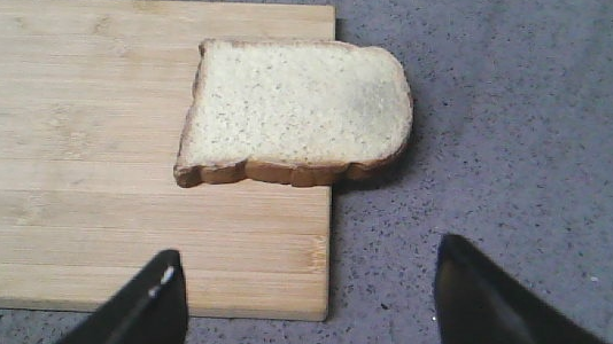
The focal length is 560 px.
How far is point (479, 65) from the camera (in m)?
0.413
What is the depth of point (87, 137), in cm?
35.8
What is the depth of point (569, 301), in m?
0.302
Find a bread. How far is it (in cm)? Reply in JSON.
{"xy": [299, 114], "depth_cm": 34.5}
